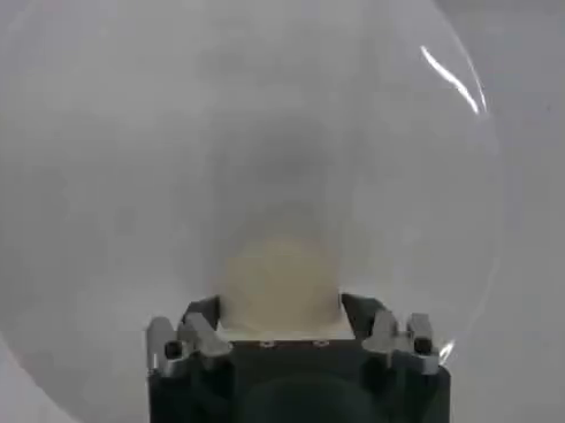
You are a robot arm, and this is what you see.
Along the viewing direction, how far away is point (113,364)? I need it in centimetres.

Looks like 21cm.

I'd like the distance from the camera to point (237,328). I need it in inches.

Approximately 7in.

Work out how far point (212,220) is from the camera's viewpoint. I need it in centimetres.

Around 22cm.

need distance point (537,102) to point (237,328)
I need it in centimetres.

About 27cm apart.

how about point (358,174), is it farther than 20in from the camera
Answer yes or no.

No.

